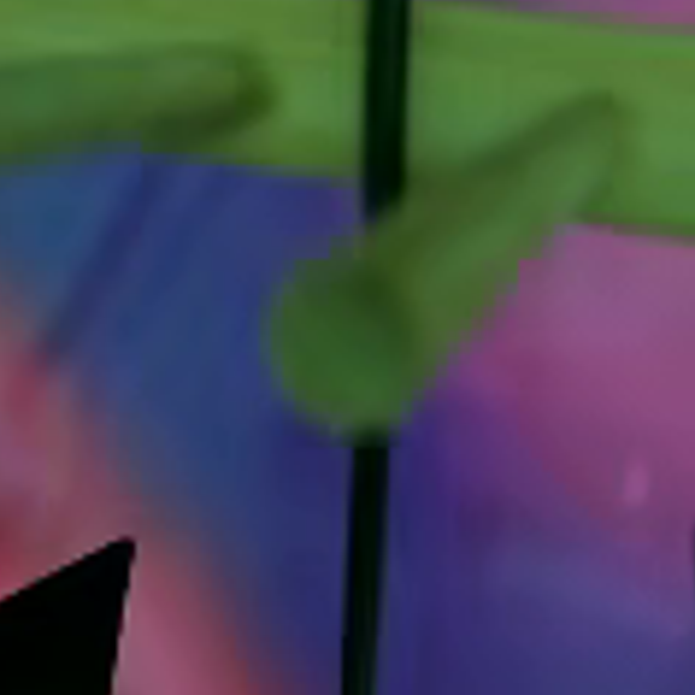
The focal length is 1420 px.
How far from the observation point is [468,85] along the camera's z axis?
0.475 feet

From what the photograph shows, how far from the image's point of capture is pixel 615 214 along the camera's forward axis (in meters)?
0.140

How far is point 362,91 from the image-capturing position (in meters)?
0.149

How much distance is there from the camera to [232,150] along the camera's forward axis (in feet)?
0.502

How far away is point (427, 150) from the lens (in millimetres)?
147

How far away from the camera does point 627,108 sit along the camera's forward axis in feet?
0.457

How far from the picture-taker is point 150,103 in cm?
13.0

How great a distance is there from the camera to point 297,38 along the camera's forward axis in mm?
150

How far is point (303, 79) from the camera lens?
150 mm
